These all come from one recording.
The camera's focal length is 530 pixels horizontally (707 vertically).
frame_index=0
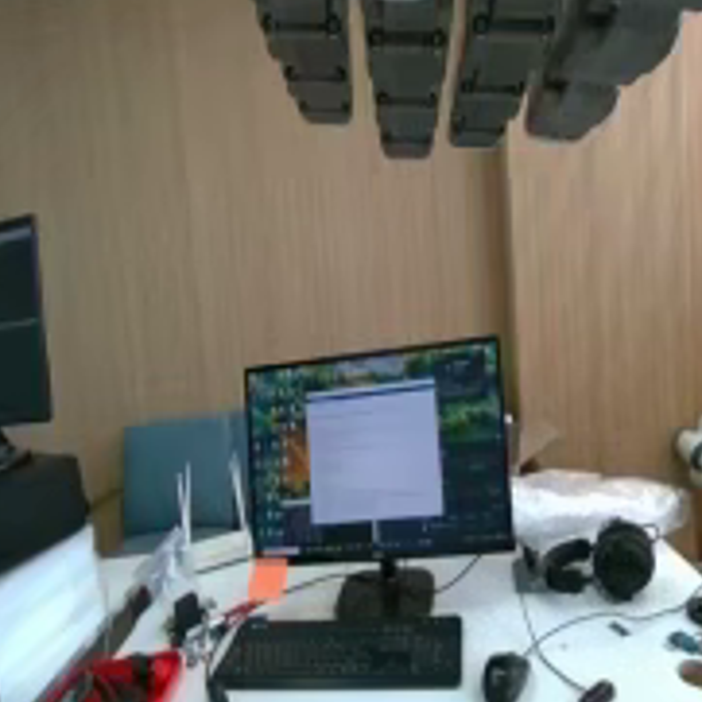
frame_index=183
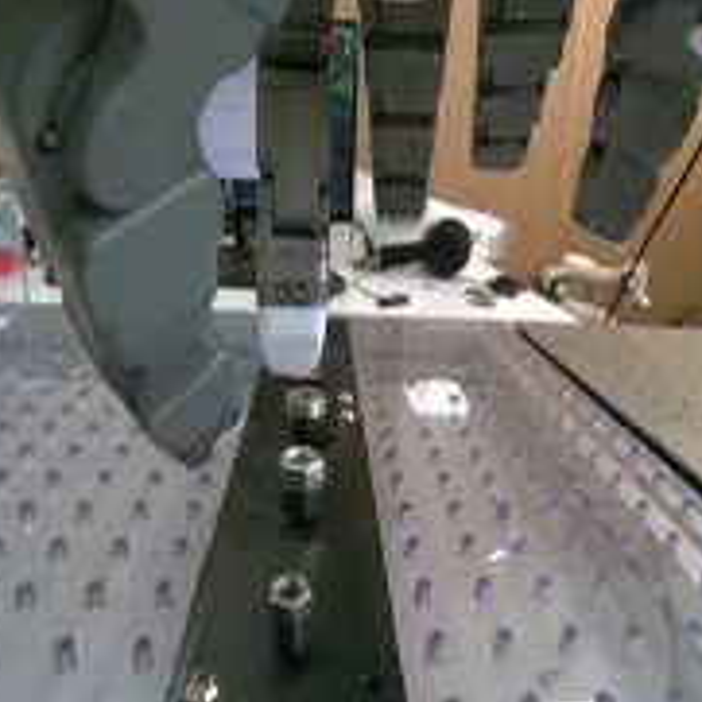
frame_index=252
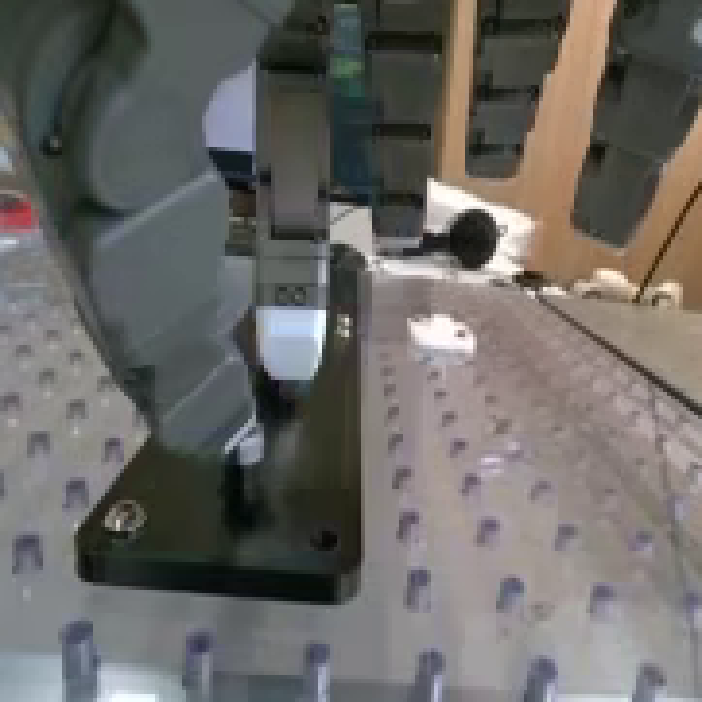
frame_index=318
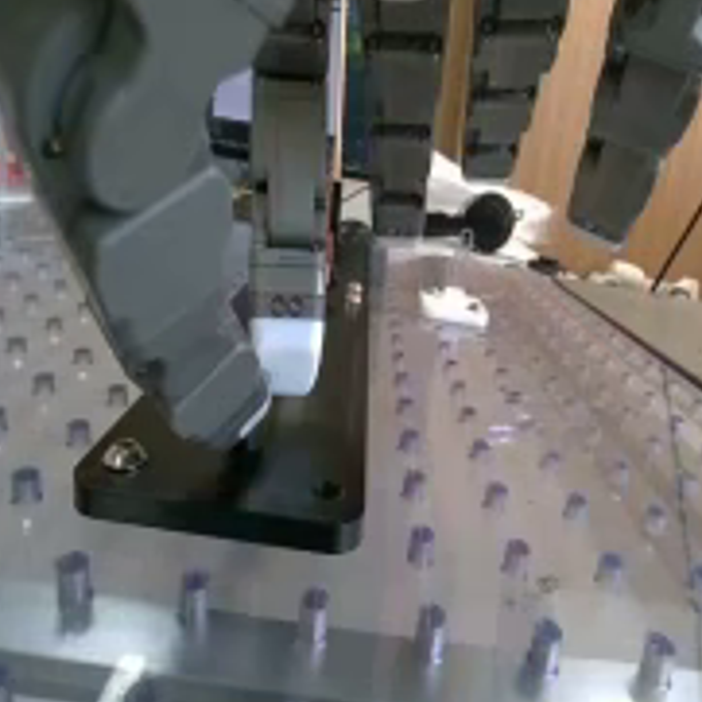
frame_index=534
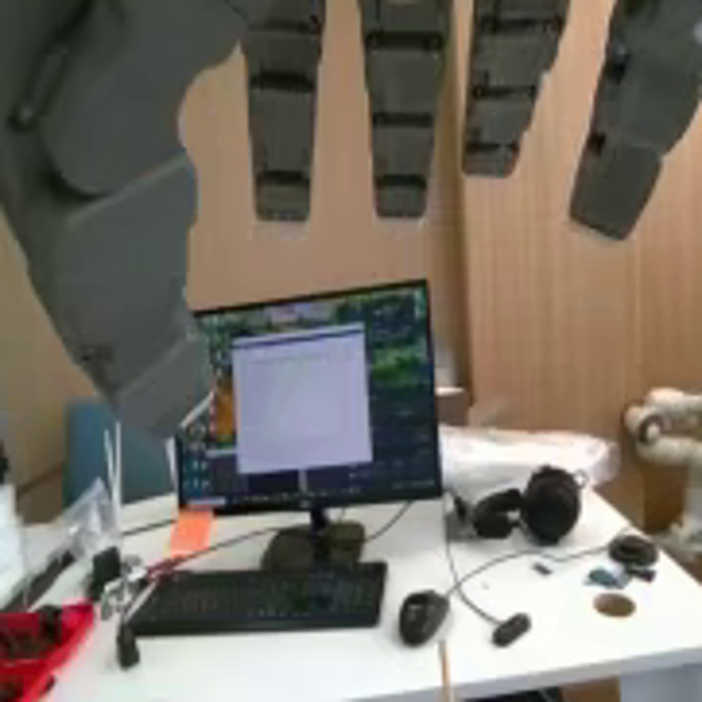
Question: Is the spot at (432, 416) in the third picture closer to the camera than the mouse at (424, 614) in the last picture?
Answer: Yep.

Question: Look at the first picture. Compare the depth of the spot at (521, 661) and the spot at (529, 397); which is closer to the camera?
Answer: spot at (521, 661)

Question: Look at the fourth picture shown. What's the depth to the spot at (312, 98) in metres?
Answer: 0.15

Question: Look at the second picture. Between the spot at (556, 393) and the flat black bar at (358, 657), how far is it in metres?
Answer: 0.28

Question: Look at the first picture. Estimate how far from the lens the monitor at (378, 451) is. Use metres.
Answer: 1.10

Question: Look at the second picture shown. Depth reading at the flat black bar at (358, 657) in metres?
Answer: 0.17

